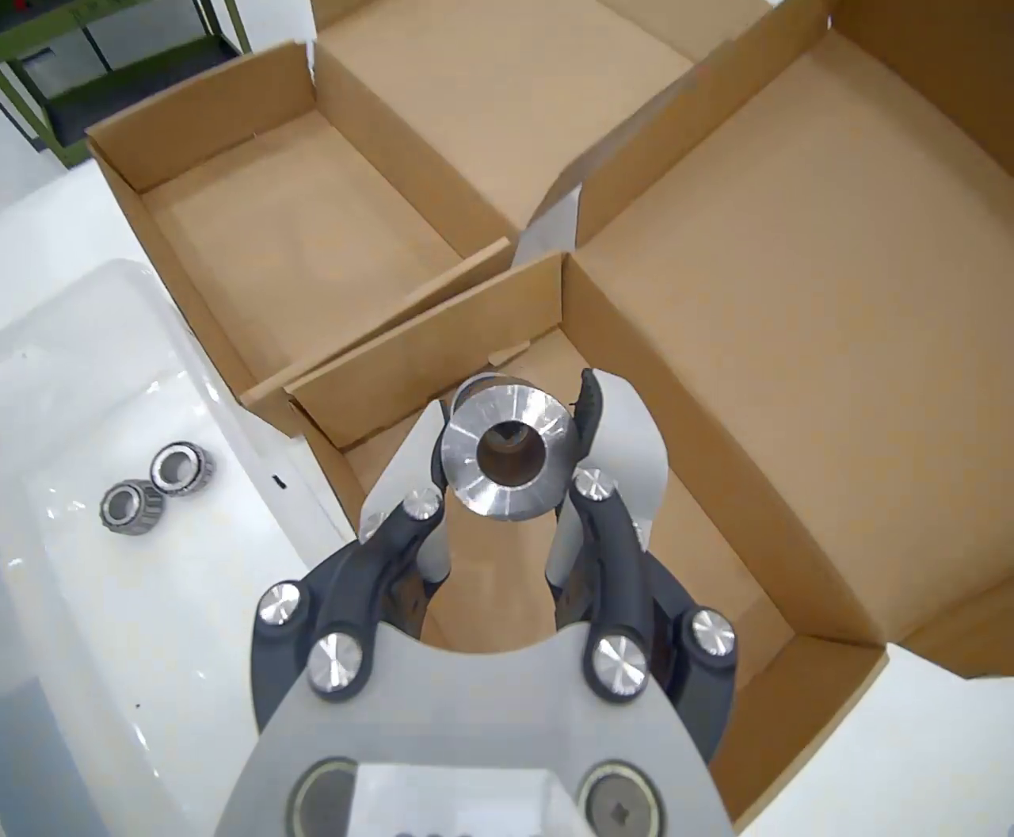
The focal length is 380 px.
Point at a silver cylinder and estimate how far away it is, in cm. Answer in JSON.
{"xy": [508, 449], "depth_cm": 11.5}
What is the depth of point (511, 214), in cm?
26.8
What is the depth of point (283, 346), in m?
0.297
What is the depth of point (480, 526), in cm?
25.9
